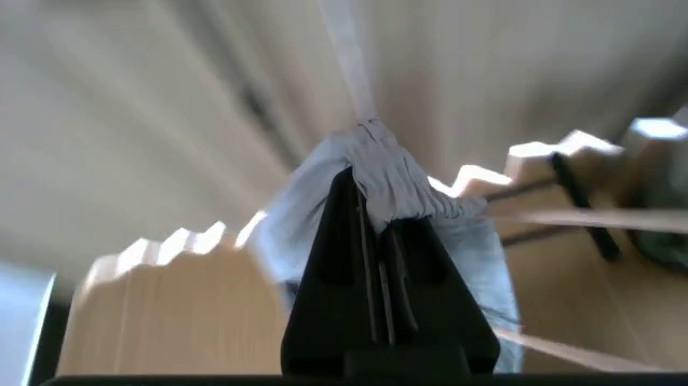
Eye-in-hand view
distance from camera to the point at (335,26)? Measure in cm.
I'd estimate 66.6 centimetres.
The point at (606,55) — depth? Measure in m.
Roughly 0.864 metres.
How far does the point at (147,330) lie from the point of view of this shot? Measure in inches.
It's 53.7 inches away.
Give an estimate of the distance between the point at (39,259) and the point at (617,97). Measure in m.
Around 2.057 metres, point to point.
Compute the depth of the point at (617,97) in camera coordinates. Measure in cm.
Around 100.9 centimetres.
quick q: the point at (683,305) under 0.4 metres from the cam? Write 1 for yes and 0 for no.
0
